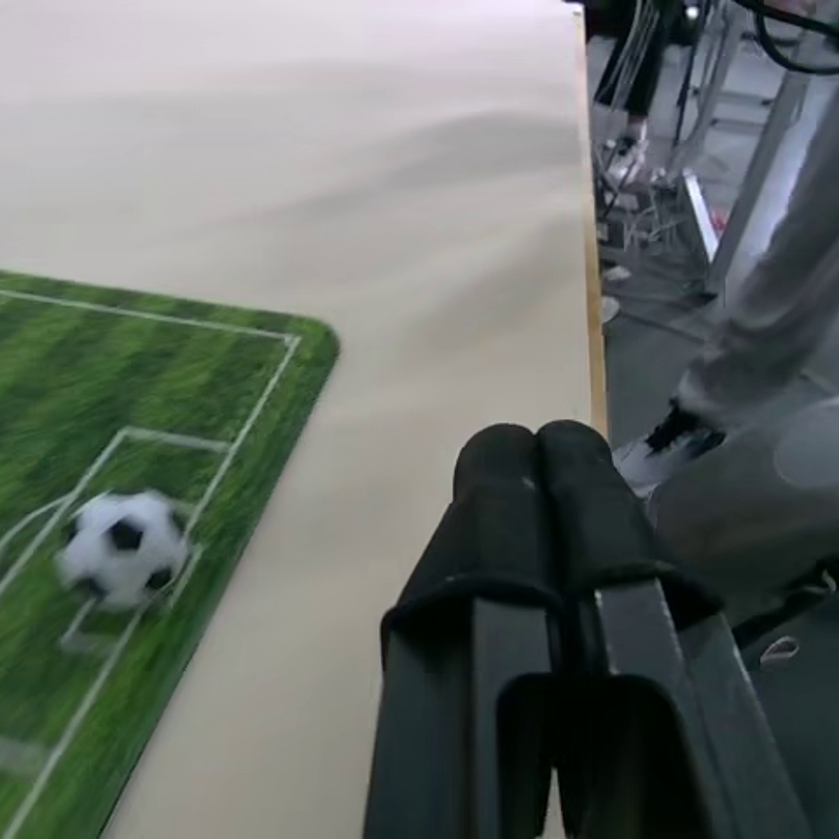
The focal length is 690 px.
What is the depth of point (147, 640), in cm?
12.9
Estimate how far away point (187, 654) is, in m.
0.128
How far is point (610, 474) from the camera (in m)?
0.083
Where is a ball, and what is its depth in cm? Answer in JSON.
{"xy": [124, 551], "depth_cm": 13.2}
